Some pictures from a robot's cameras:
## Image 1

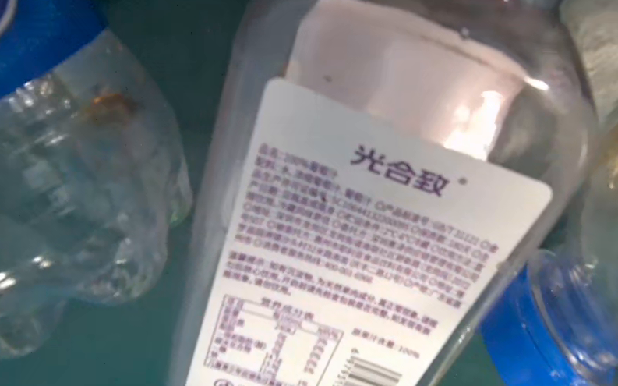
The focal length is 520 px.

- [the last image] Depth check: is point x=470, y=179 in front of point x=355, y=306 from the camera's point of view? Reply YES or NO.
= YES.
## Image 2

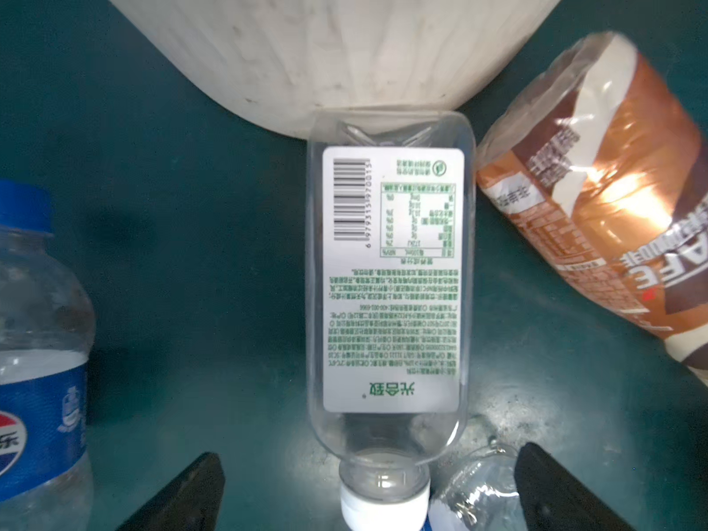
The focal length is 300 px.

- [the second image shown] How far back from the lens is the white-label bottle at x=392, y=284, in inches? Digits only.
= 4.3
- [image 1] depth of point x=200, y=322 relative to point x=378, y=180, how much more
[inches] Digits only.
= 1.4
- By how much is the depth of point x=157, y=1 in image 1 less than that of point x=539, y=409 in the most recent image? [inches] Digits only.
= 0.8
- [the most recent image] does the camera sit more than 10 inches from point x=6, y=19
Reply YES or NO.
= NO.
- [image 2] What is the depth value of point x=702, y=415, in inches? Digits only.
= 5.7
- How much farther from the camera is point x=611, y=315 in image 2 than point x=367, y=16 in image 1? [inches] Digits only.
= 2.7
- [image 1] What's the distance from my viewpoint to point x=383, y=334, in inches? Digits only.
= 4.6
